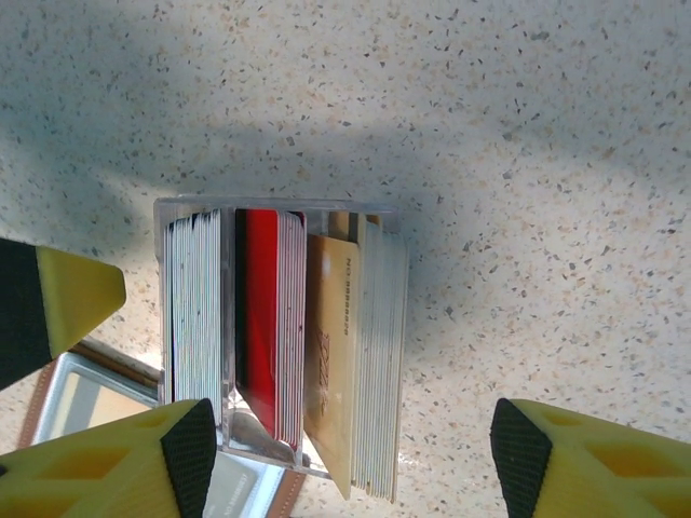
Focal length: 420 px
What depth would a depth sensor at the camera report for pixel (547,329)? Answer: 7.8 in
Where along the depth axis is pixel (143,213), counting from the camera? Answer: 8.7 in
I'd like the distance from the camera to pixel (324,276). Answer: 5.7 in
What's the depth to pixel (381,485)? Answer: 5.3 in
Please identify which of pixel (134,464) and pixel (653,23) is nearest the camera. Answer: Pixel (134,464)
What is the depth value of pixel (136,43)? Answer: 8.3 in
